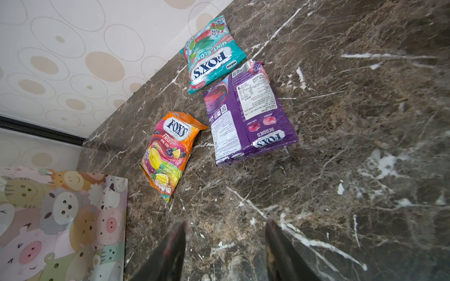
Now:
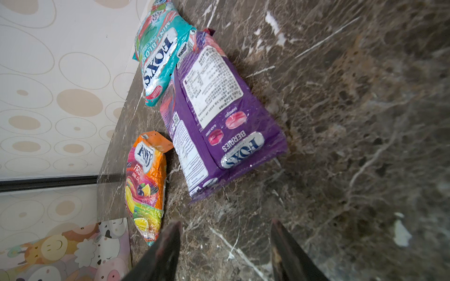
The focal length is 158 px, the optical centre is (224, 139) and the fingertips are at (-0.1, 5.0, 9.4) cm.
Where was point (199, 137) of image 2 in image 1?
[241, 124]
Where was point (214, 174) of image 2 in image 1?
[245, 149]
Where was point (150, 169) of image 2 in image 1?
[185, 138]
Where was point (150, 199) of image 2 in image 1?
[177, 161]
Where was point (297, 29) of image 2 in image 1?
[313, 84]
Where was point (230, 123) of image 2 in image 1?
[266, 121]
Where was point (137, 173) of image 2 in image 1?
[166, 140]
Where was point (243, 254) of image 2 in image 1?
[251, 203]
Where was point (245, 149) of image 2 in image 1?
[272, 138]
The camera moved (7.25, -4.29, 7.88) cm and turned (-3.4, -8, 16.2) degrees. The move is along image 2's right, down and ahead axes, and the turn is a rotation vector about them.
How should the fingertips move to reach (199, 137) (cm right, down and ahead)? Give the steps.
Same point in image 1: (241, 124)
Lens distortion: small
Corrected for the turn = (241, 124) rotated by (3.4, 8, -16.2) degrees = (257, 107)
Shift in x = 257 - 199 = 58 px
Pixels from centre = 257 - 224 = 33 px
Depth = (focal length * move right - pixels from centre * move ahead) / shift = (158 * 7.25 - 33 * 7.88) / 58 = (1145.5 - 260.04) / 58 = 885.46 / 58 = 15.3 cm
Right of the camera = (x - centre x) * depth / focal length = (199 - 224) * 15.3 / 158 = -2.4 cm
Down from the camera = (y - centre y) * depth / focal length = (137 - 139) * 15.3 / 158 = -0.2 cm
Offset = (right, down, depth) - fingertips = (-2.4, -0.2, 15.3) - (-0.1, 5.0, 9.4) = (-2.3, -5.2, 5.9) cm
Between the fingers? no
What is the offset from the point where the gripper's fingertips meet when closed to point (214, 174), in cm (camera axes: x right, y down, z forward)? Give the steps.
Same point in image 1: (245, 149)
Lens distortion: small
Corrected for the turn = (245, 149) rotated by (3.4, 8, -16.2) degrees = (268, 130)
Shift in x = 268 - 214 = 54 px
Pixels from centre = 268 - 224 = 44 px
Depth = (focal length * move right - pixels from centre * move ahead) / shift = (158 * 7.25 - 44 * 7.88) / 54 = (1145.5 - 346.72) / 54 = 798.78 / 54 = 14.8 cm
Right of the camera ≈ -1.0 cm
Down from the camera ≈ 3.1 cm
Offset = (right, down, depth) - fingertips = (-1.0, 3.1, 14.8) - (-0.1, 5.0, 9.4) = (-0.9, -1.9, 5.4) cm
Between the fingers? no
